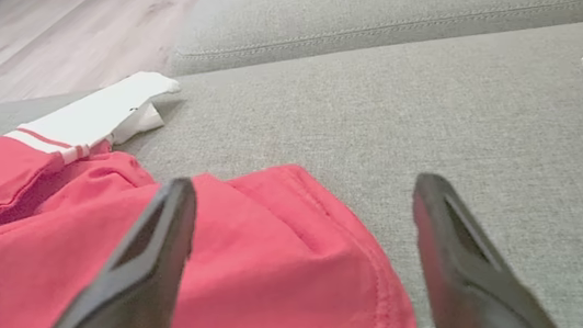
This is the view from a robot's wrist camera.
(1) Please determine how far apart the spot at pixel x=244, y=24 and the spot at pixel x=11, y=304 are. In meters, please. Just the number.
Solution: 0.477
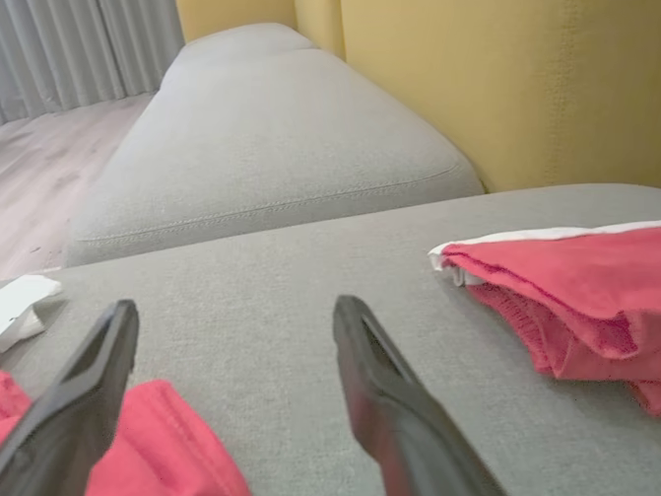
(2) Please determine how far apart the spot at pixel x=37, y=33 and the spot at pixel x=99, y=144 are. In meters, please. Just the number.
Solution: 1.526
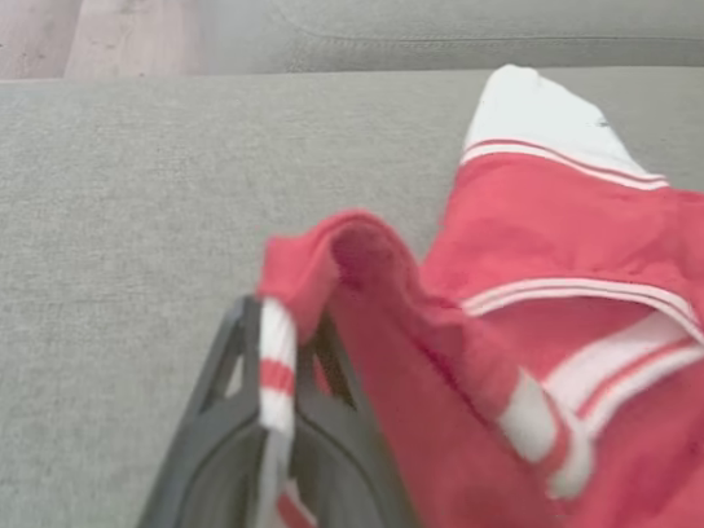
(3) Please determine how far apart the spot at pixel x=73, y=344 and the spot at pixel x=189, y=185 are. In meters, please. Just the number.
Solution: 0.097
